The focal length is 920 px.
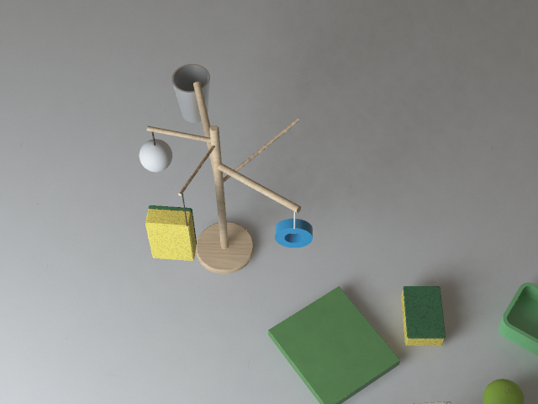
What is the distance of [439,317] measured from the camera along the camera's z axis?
169.6cm

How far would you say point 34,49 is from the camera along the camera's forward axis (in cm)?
213.4

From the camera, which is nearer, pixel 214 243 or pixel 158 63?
pixel 214 243

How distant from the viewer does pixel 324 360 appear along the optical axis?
1.67m

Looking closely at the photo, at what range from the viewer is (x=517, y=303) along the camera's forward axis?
1.75 metres

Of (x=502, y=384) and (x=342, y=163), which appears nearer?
(x=502, y=384)

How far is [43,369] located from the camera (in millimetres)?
1685

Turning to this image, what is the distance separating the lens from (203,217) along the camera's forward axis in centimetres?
186.9

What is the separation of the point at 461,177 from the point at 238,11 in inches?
26.89

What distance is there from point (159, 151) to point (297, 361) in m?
0.46

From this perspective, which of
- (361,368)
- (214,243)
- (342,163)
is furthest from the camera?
(342,163)

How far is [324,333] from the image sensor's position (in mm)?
1698

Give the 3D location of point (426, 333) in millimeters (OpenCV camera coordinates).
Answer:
(287, 240, 1678)

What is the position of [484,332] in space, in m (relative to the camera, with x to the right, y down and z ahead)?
(0.403, 0.244, 1.720)

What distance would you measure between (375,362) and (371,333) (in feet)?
0.19

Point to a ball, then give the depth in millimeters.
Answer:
[155, 155], 1553 millimeters

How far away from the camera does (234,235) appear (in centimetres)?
182.8

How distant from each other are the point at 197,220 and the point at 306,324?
0.33 m
